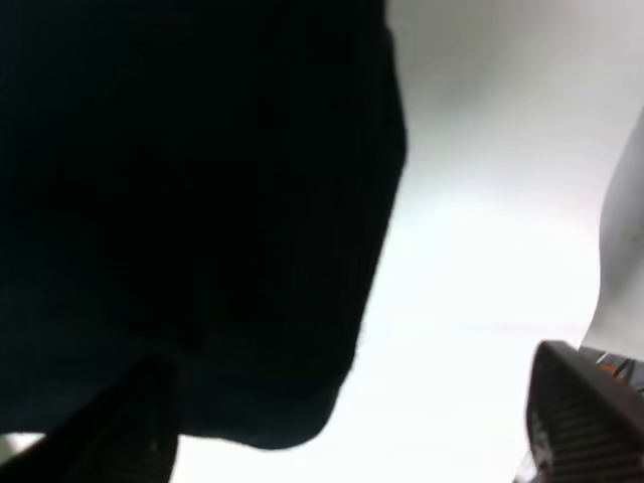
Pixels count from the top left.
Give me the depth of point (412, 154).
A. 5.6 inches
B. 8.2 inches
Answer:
B
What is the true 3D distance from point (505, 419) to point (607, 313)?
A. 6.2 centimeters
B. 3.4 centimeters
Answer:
A
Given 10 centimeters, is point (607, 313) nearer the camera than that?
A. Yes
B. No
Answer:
B
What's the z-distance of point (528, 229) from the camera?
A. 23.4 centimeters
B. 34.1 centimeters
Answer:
A
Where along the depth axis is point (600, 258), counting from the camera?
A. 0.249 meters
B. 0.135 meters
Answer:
A
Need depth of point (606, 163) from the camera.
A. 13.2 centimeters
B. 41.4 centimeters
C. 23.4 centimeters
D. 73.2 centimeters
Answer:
C
